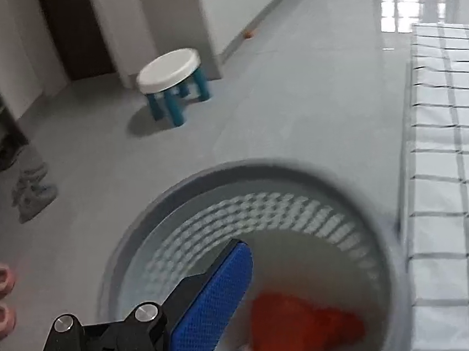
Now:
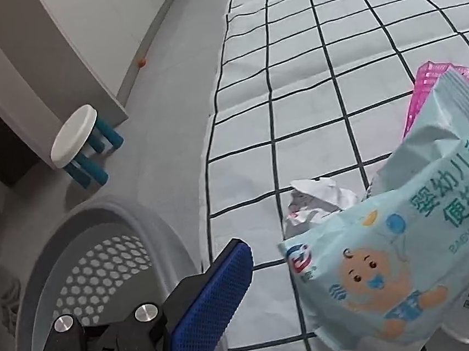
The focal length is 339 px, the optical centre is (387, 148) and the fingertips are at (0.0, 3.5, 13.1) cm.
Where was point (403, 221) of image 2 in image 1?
out of view
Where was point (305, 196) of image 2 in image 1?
out of view
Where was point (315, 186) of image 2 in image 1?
out of view
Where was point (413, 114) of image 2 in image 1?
out of view
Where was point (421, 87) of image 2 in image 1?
out of view
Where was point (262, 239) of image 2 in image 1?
[453, 240]
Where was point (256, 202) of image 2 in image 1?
[449, 216]
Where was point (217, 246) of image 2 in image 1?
[417, 236]
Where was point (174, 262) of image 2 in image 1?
[394, 237]
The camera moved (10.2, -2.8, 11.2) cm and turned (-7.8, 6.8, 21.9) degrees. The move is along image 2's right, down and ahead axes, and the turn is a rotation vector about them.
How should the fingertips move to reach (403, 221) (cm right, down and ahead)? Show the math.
In image 1: out of view, so can't triangulate
Depth ≈ 10.4 cm
Right of the camera = (x - centre x) * depth / focal length = (403 - 387) * 10.4 / 339 = 0.5 cm
Down from the camera = (y - centre y) * depth / focal length = (221 - 148) * 10.4 / 339 = 2.2 cm
From the fingertips = (right, down, depth) - fingertips = (0.5, 2.2, 10.4) - (0.0, 3.5, 13.1) = (0.5, -1.3, -2.7) cm
Is that point where the fingertips would close? no
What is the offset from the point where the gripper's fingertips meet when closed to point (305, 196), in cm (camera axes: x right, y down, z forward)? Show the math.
In image 1: out of view, so can't triangulate
Depth ≈ 14.1 cm
Right of the camera = (x - centre x) * depth / focal length = (305 - 387) * 14.1 / 339 = -3.4 cm
Down from the camera = (y - centre y) * depth / focal length = (196 - 148) * 14.1 / 339 = 2.0 cm
From the fingertips = (right, down, depth) - fingertips = (-3.4, 2.0, 14.1) - (0.0, 3.5, 13.1) = (-3.4, -1.5, 1.0) cm
Is that point where the fingertips would close? maybe
